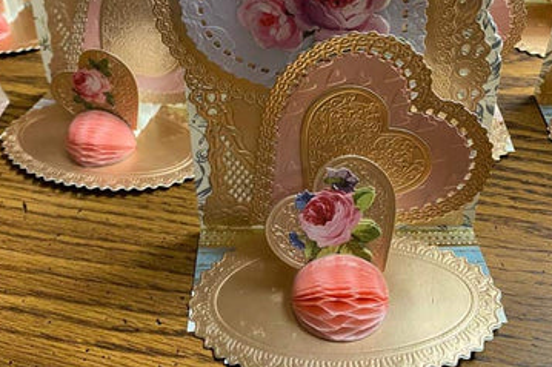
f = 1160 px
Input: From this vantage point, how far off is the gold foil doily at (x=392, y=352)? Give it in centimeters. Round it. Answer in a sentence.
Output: From the viewpoint of this photo, the gold foil doily at (x=392, y=352) is 48 centimeters away.
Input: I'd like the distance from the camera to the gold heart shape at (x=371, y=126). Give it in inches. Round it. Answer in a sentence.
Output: Measured from the camera, the gold heart shape at (x=371, y=126) is 20 inches away.
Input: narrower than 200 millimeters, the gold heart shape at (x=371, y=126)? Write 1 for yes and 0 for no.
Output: 1
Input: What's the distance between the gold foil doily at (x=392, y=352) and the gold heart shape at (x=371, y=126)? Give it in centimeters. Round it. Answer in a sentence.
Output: A string stretched from the gold foil doily at (x=392, y=352) to the gold heart shape at (x=371, y=126) would measure 10 centimeters.
